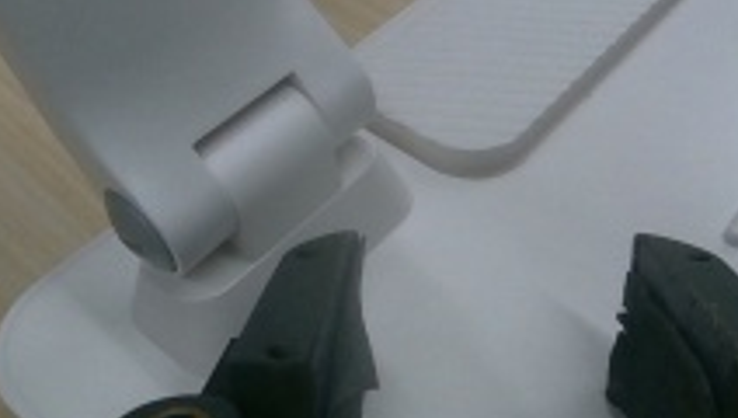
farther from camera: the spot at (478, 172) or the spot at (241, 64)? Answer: The spot at (478, 172)
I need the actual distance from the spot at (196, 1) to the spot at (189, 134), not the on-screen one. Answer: Approximately 0.016 meters
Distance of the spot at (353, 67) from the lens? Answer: Approximately 0.110 meters
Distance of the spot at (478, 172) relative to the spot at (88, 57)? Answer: Approximately 0.068 meters
